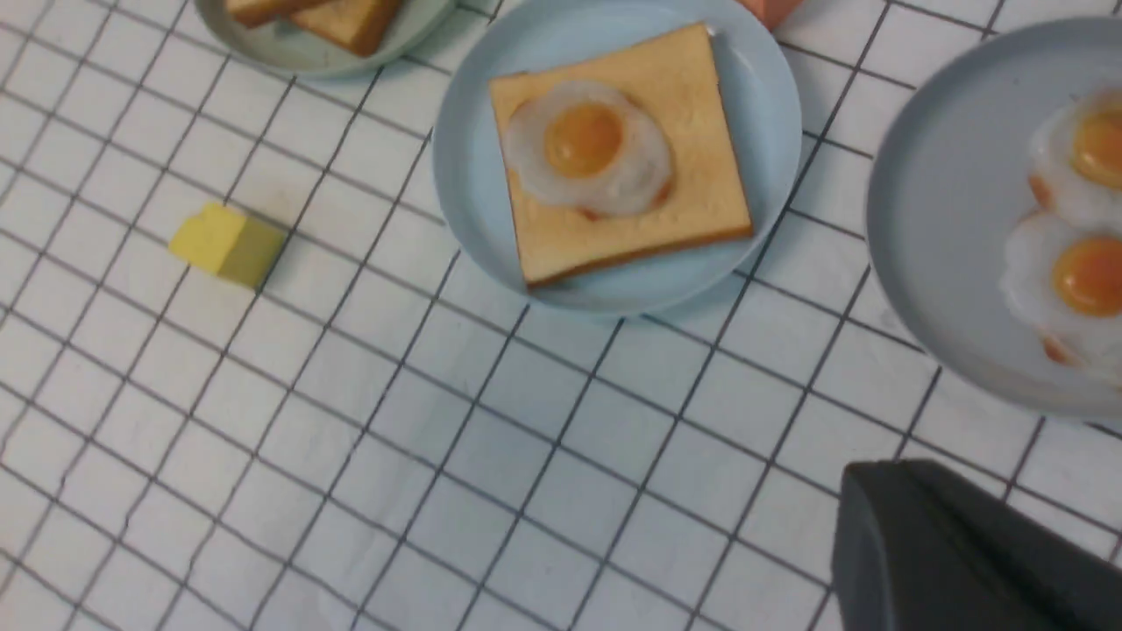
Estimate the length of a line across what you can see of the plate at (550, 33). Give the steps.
True size ≈ 18.9 cm
Opposite edges: (433, 158), (798, 158)
Size in the image = 798 - 433 = 365 px
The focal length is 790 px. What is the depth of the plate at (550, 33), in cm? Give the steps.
Depth = focal length × true size / size in the image = 790 × 18.9 / 365 = 40.9 cm
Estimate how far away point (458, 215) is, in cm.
42.5
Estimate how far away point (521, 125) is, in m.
0.41
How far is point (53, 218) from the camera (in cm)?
48.9
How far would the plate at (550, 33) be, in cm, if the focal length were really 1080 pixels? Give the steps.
Depth = focal length × true size / size in the image = 1080 × 18.9 / 365 = 55.9 cm
